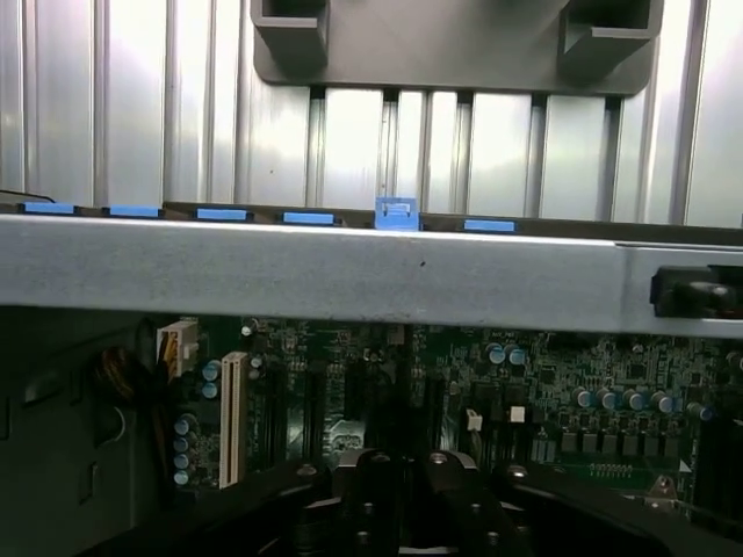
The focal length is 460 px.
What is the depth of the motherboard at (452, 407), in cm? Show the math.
True size ~ 27.5 cm
Opposite edges: (178, 405), (714, 410)
Size in pixels = sqrt((714 - 178)**2 + (410 - 405)**2) = 536 px
Depth = focal length * true size / size in pixels = 460 * 27.5 / 536 = 23.6 cm
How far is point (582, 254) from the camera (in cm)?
8.2
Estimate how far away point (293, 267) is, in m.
0.083
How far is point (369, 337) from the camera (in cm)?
23.6
